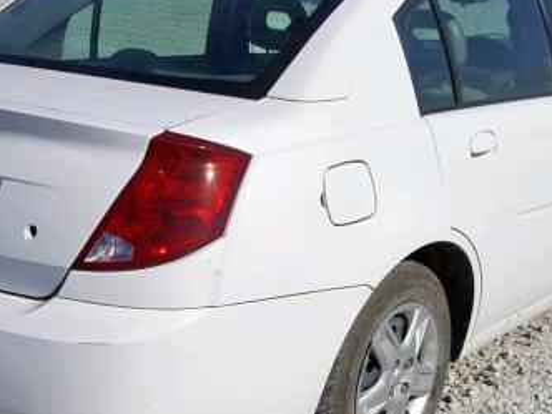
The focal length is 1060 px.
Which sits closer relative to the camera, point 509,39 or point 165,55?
point 165,55

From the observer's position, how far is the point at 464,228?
11.0 feet

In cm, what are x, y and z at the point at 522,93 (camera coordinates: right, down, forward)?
(87, -40, 376)

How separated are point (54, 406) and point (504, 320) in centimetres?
186

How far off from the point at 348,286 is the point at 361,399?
455 millimetres

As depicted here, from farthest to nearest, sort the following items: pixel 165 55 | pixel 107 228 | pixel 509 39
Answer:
pixel 509 39 > pixel 165 55 > pixel 107 228

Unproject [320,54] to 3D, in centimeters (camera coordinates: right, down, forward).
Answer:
(12, -43, 299)

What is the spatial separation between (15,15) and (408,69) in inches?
57.9

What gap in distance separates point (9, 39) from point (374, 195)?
144 cm

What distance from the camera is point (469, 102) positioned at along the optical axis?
3.48 meters

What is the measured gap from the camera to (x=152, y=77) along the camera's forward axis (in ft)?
10.2

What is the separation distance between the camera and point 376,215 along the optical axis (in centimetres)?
296

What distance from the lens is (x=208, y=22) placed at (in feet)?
11.3

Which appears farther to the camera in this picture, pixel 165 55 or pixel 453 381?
pixel 453 381

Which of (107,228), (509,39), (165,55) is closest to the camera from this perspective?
(107,228)

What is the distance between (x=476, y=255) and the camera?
345 centimetres

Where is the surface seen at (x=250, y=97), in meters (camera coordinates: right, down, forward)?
(-0.07, -0.30, 2.90)

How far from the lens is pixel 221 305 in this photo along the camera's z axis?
2.59m

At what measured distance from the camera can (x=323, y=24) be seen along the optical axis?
3.09 m

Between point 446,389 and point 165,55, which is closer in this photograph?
point 165,55

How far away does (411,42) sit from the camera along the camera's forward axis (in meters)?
3.27

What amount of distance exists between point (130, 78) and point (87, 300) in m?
0.80

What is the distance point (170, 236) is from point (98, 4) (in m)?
1.42
